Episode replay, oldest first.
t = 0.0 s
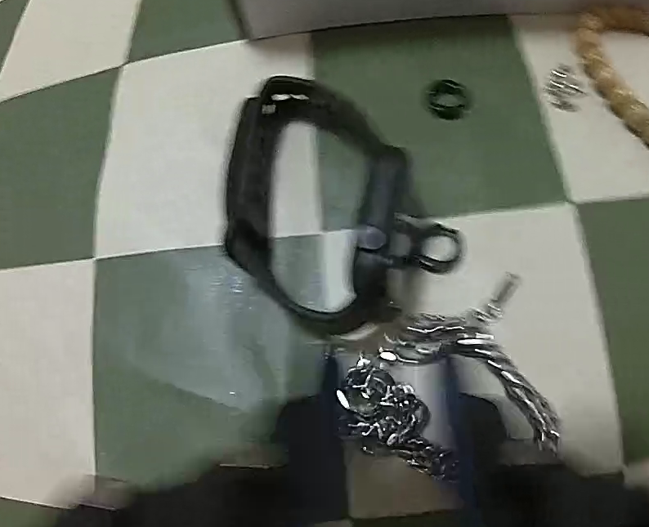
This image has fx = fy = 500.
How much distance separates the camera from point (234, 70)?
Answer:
6.6 inches.
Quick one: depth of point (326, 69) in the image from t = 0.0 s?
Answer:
6.4 inches.
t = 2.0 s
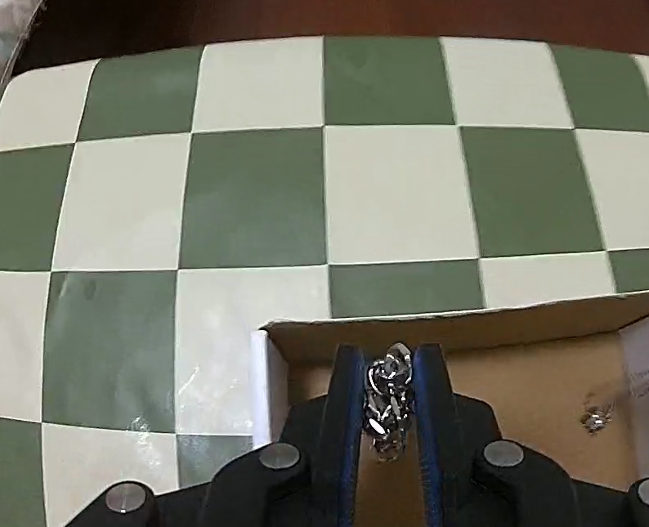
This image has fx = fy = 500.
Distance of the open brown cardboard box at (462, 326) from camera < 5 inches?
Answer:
No.
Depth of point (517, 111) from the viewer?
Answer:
10.7 inches.
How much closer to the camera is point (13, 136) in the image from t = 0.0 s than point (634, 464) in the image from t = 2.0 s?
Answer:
1.1 inches.
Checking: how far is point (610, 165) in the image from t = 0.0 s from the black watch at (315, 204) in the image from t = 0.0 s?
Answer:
3.7 inches.
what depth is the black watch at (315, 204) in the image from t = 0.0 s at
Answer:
5.8 inches.
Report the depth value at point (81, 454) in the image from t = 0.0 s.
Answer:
5.3 inches.
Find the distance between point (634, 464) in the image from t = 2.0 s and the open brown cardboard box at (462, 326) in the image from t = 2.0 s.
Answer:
5.2 inches.
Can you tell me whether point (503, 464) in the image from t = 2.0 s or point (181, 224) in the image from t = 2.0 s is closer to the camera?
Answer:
Point (503, 464) in the image from t = 2.0 s.
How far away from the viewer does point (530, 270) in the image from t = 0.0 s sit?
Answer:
5.3 inches.
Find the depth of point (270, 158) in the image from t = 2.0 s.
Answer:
10.3 inches.
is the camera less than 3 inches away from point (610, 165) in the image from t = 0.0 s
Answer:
No.
